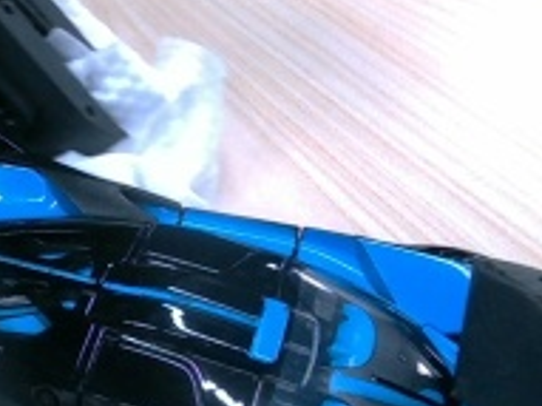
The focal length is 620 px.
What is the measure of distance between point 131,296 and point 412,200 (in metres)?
0.089

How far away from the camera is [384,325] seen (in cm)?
11.1

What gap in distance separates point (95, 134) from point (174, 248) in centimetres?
3.4

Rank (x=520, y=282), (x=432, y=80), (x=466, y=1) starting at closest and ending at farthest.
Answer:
(x=520, y=282), (x=432, y=80), (x=466, y=1)

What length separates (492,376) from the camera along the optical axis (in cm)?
8.9

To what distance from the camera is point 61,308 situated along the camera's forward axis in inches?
4.05

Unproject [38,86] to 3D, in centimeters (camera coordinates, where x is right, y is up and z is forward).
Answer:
(-4.7, 2.4, 12.1)

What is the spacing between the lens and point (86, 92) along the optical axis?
0.421 ft

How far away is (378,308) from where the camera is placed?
0.371 ft

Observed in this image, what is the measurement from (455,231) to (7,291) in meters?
0.109

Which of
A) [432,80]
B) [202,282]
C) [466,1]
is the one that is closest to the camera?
[202,282]

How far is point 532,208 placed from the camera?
0.551 ft

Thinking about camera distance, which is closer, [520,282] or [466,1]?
[520,282]

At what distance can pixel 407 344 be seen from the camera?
0.106 m

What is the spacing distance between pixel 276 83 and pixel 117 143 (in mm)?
81

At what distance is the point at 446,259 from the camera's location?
4.64 inches

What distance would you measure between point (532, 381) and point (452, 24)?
167 mm

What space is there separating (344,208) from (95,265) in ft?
0.247

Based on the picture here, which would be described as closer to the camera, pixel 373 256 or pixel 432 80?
pixel 373 256

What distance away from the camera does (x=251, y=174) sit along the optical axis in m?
0.171

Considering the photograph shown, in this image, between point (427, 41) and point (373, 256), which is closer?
point (373, 256)

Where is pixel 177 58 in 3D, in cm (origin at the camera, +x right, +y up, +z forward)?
(-2.6, 3.9, 17.0)

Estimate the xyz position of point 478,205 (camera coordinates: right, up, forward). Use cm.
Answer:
(5.1, -0.1, 16.8)
